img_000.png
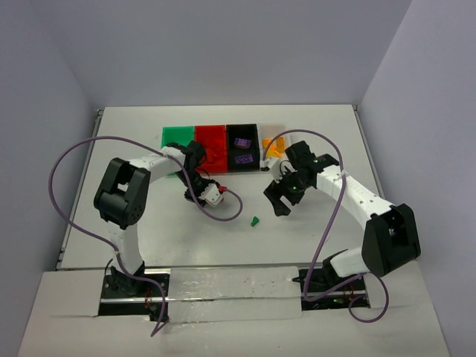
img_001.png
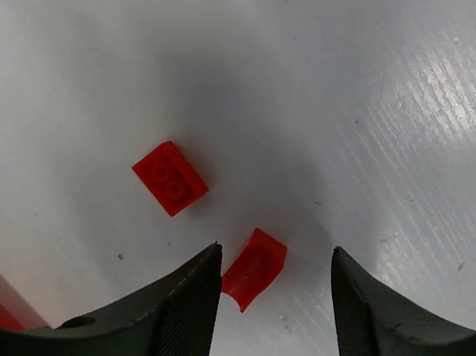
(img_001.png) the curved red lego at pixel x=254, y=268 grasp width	1.7 centimeters.
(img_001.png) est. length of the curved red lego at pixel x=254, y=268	2.9 centimeters.
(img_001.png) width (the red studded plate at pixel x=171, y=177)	2.3 centimeters.
